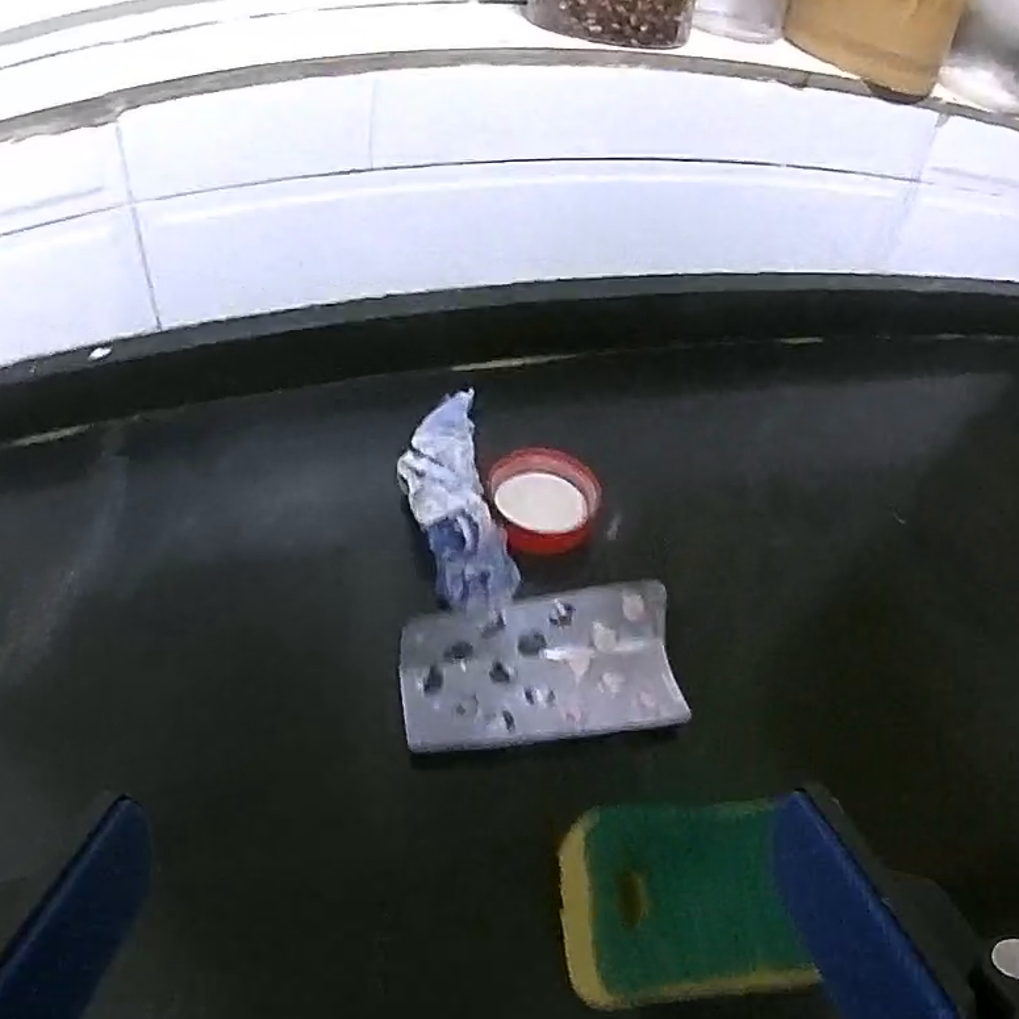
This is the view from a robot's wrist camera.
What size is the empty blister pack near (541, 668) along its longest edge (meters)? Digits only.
0.107
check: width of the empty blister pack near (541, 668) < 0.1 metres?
Yes.
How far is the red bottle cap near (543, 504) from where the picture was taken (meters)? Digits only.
0.360
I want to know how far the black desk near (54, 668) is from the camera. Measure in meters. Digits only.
0.309
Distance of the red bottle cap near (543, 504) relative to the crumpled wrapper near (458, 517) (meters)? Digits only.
0.048
